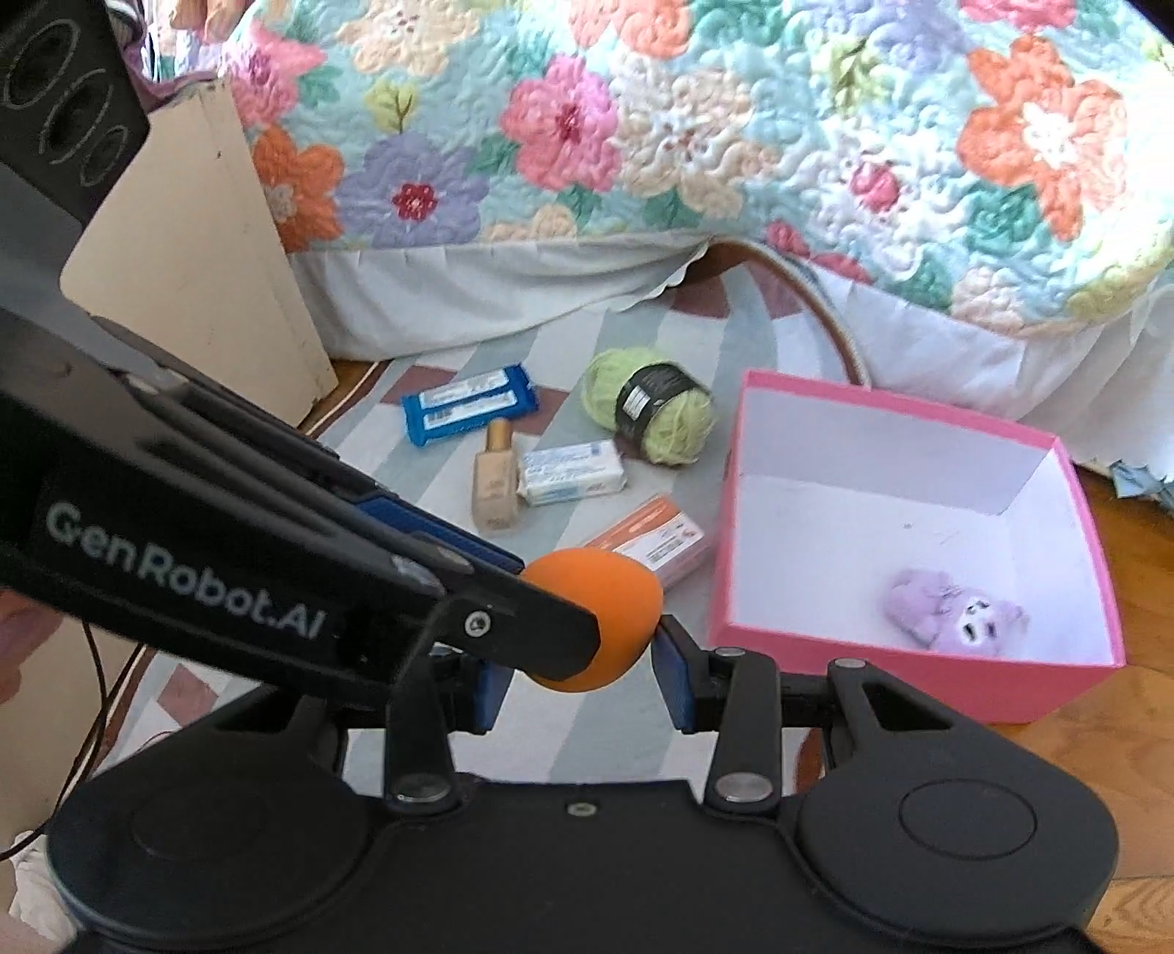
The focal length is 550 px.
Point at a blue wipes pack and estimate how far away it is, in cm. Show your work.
Location: (450, 409)
Edge pixels: (405, 423), (532, 385)
Size in the image = √((532 - 405)² + (423 - 385)²) = 133 px
Physical size ≈ 13.1 cm
Distance from the camera = focal length · physical size / size in the image = 550 · 13.1 / 133 = 54.2 cm
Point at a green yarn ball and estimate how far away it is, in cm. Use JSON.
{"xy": [674, 439], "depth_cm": 43.2}
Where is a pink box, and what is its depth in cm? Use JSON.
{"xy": [850, 488], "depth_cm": 43.1}
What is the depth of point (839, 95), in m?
0.274
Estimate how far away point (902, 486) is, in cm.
40.9
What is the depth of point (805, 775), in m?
0.295
